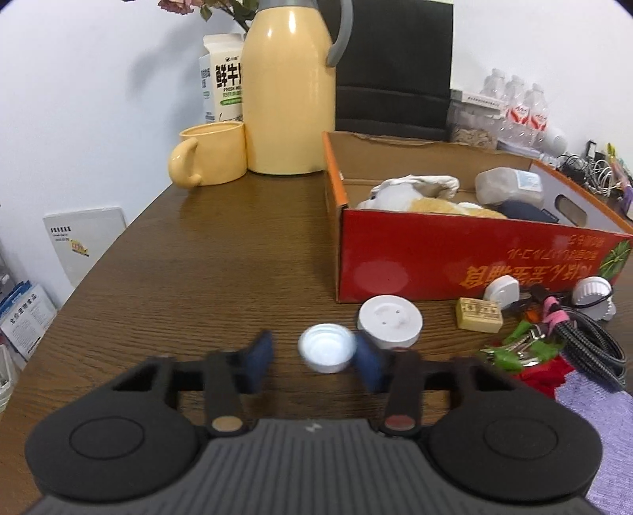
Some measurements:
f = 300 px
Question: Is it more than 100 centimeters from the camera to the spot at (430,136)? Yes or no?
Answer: No.

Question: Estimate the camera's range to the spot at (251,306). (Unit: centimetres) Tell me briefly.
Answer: Maybe 20.1 centimeters.

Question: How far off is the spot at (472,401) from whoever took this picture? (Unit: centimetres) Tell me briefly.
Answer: Maybe 6.4 centimeters.

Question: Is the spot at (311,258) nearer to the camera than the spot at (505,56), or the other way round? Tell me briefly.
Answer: The spot at (311,258) is closer.

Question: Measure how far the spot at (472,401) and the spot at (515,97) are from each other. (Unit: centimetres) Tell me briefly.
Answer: It comes to 74.6 centimeters.

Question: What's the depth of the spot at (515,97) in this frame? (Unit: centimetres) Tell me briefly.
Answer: It's 49.4 centimeters away.

